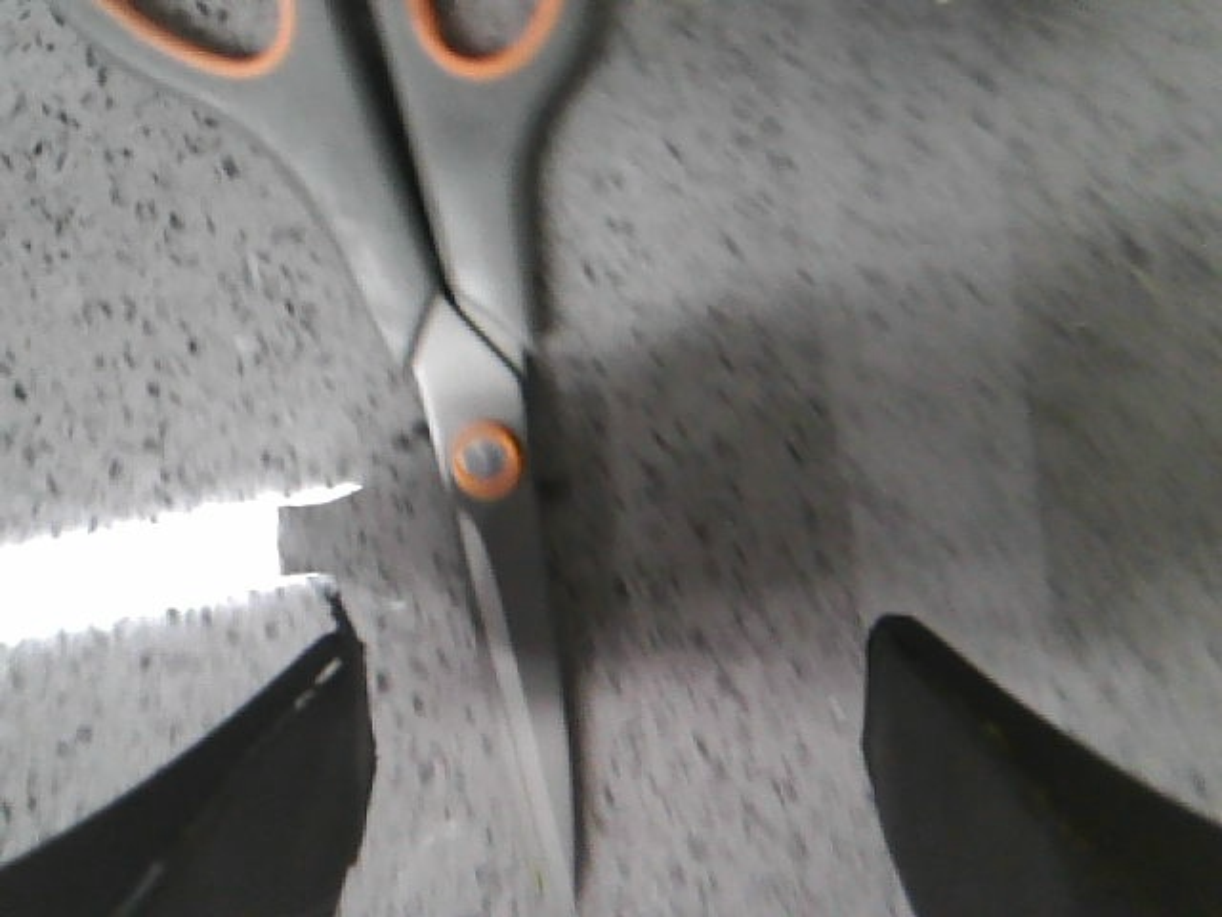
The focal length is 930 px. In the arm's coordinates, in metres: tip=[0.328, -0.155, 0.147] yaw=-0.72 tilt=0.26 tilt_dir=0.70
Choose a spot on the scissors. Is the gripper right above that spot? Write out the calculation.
Scissors: at (405, 134)
Going straight down, the gripper lands at: (611, 602)
Offset right in the picture ≈ -0.027 m
Offset up in the picture ≈ 0.075 m
Picture right, in the arm's axes = (cos(yaw), sin(yaw)) = (cos(-0.72), sin(-0.72)) = (0.752, -0.659)
Picture up, in the arm's axes = (-sin(yaw), cos(yaw)) = (0.659, 0.752)
Move = offset right × picture right + offset up × picture up = -0.027 × (0.752, -0.659) + 0.075 × (0.659, 0.752) = (0.029, 0.074) m
Goal = tip + move = (0.328, -0.155) + (0.029, 0.074) = (0.357, -0.081) m
Length of the move = √(0.029² + 0.074²) = 0.079 m
Lined up (within 0.02 m)? 0.079 ≥ 0.02, so no
